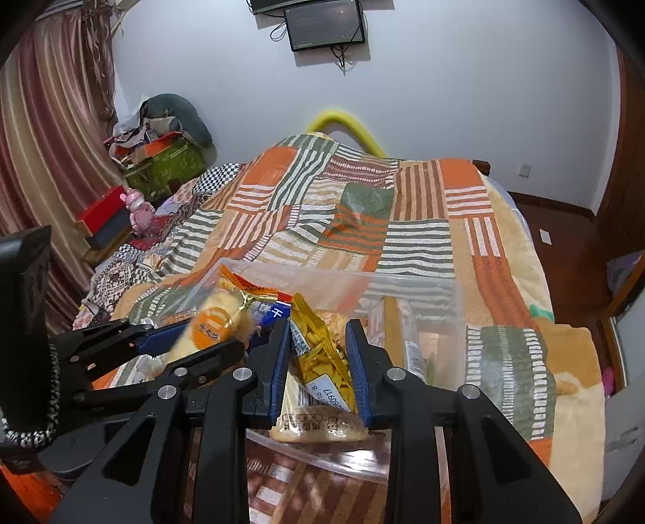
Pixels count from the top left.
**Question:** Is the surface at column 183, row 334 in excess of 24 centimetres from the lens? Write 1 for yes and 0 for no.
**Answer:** 0

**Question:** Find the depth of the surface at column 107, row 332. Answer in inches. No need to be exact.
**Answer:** The depth is 5 inches.

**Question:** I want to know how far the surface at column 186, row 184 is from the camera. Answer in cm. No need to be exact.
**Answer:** 108 centimetres.

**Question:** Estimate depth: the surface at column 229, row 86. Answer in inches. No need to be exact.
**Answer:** Maybe 47 inches.

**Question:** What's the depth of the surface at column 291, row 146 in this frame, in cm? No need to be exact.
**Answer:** Roughly 70 centimetres from the viewpoint.

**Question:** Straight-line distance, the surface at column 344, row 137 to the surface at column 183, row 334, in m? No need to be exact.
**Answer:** It comes to 1.45 metres.

